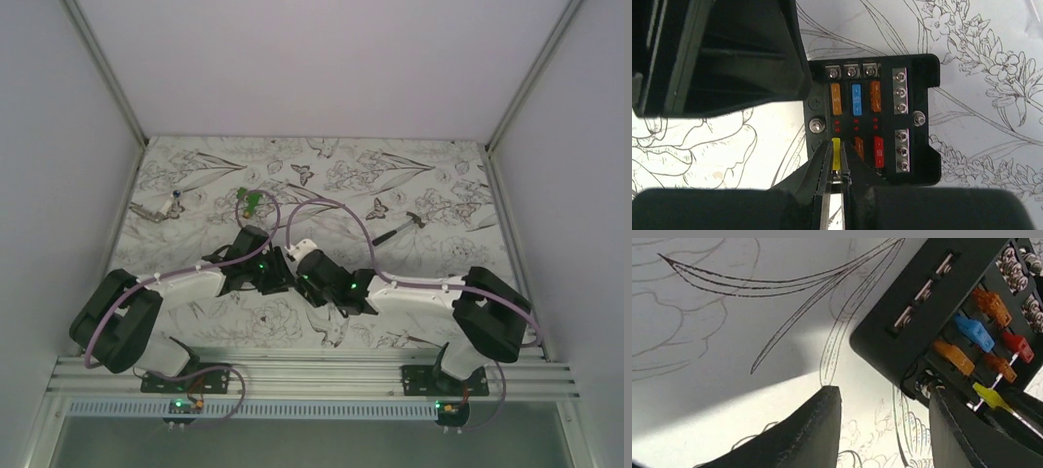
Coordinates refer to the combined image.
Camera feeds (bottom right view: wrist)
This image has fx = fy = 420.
Is the yellow fuse at (990, 399) positioned to the left or right of the gripper in this frame?
Right

